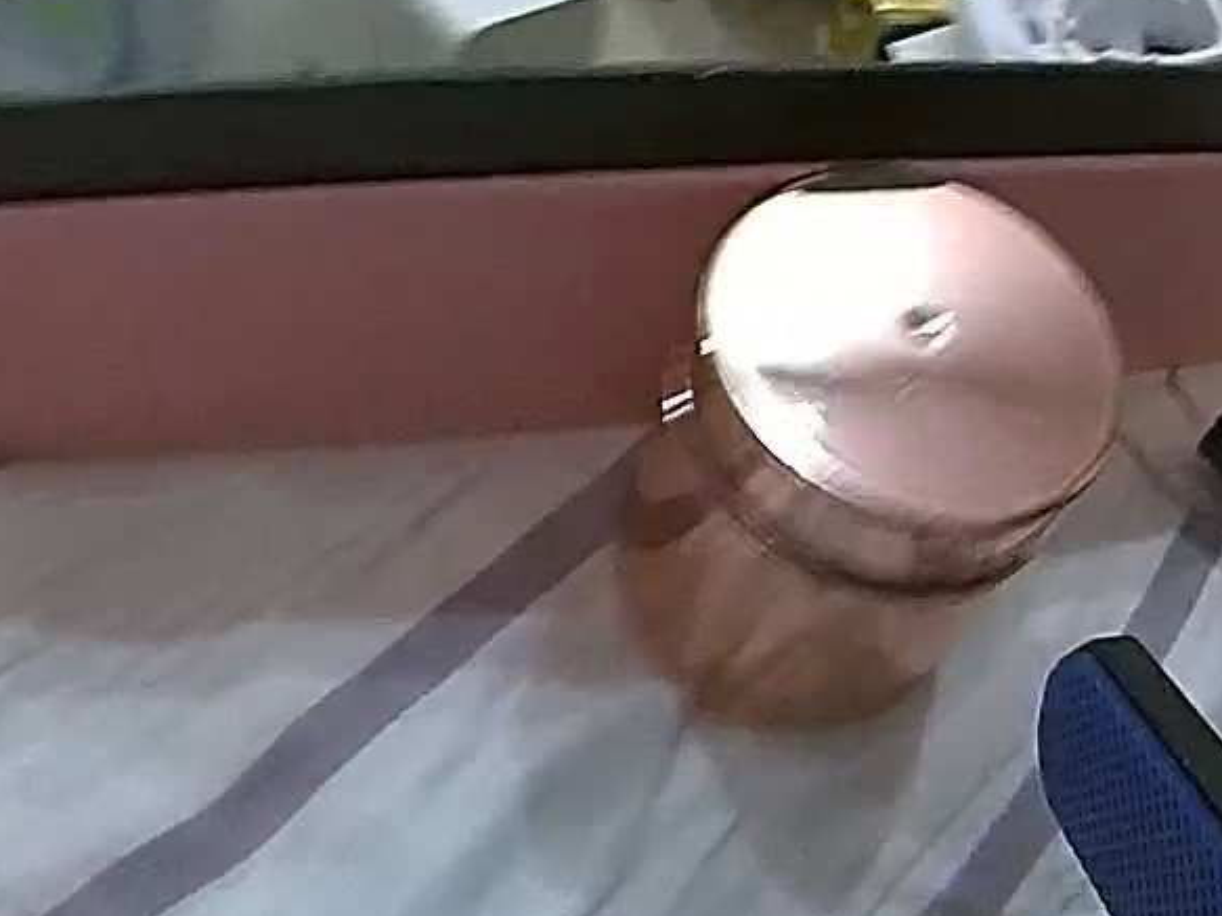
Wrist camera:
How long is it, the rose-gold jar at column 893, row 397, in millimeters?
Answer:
64 mm
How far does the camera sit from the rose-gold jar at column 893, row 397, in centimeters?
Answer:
11.7 cm
